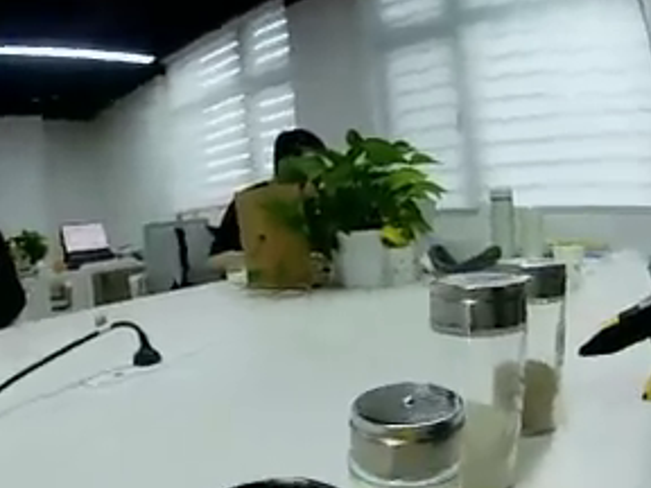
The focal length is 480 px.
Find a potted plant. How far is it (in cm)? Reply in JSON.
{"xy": [371, 193], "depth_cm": 99.2}
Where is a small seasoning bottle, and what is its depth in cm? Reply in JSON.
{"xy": [475, 308], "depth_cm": 22.1}
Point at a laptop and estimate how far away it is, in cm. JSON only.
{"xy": [84, 240], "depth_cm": 321.3}
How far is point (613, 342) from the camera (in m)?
0.34
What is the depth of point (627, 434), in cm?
26.6
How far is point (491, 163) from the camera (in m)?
2.26
